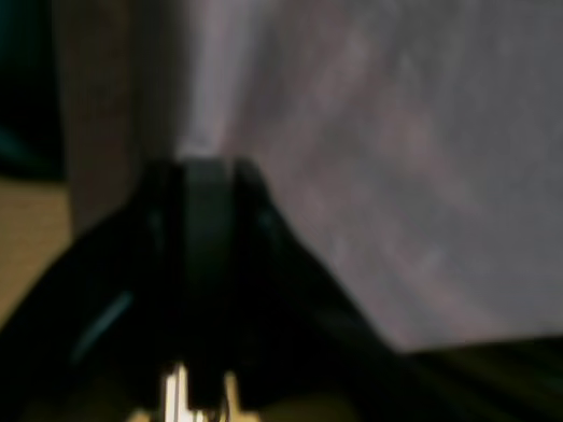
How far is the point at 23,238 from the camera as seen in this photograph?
0.813m

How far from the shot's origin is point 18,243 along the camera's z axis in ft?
2.662

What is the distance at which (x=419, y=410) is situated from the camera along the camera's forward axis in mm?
65

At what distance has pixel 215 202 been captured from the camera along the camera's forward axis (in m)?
0.100

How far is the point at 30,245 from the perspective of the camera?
0.817m

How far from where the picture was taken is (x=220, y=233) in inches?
3.89
